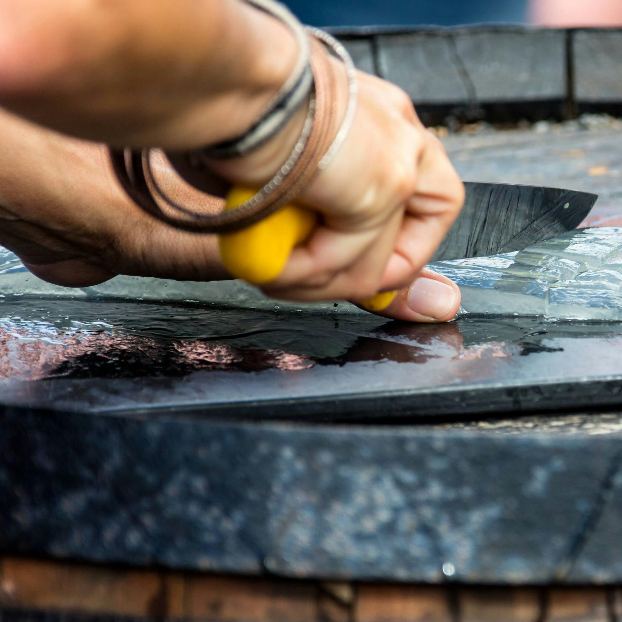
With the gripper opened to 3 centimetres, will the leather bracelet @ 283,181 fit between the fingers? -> No
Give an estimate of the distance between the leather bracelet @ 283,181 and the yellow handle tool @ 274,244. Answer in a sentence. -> Taking depth into account, the leather bracelet @ 283,181 and the yellow handle tool @ 274,244 are 3 centimetres apart.
